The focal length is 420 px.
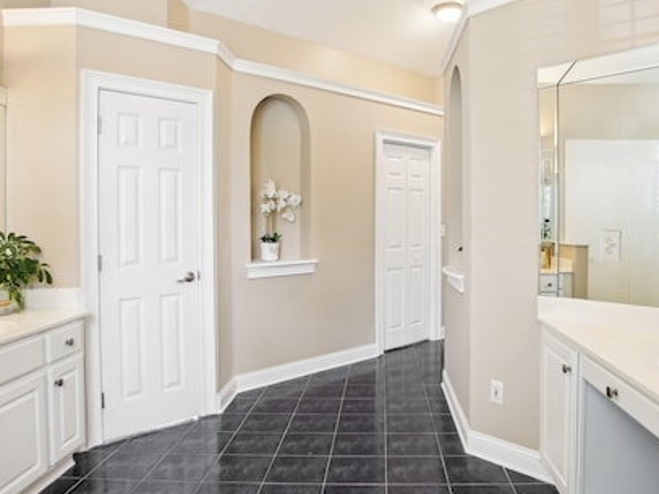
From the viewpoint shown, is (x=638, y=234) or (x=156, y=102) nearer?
(x=638, y=234)

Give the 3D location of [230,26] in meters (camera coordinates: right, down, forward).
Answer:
(-0.78, -1.80, 3.43)

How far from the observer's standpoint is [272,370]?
3.61 metres

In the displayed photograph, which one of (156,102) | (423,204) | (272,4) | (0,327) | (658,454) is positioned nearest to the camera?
(658,454)

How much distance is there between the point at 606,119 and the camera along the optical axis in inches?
76.3

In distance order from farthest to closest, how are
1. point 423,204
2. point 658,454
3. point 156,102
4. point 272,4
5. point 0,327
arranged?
point 423,204 > point 272,4 > point 156,102 > point 0,327 > point 658,454

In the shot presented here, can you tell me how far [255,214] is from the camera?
375cm

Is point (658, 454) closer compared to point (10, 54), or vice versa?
point (658, 454)

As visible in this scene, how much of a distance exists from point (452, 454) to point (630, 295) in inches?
51.6

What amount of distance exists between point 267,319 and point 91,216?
150 cm

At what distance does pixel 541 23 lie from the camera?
6.65 ft

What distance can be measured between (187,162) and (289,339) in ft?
5.46

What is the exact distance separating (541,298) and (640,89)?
1.12 m

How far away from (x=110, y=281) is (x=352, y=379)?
199cm

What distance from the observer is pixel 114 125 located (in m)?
2.69

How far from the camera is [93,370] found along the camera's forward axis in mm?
2694

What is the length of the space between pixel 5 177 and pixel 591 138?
10.6 feet

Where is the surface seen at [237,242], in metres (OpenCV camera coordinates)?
(-0.69, -0.05, 3.35)

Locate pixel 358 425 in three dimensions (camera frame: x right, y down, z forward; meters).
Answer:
(0.21, 1.16, 2.85)

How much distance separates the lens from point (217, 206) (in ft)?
10.00

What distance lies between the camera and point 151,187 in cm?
282

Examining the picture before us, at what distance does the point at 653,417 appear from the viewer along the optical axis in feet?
3.97

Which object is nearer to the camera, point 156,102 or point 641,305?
point 641,305
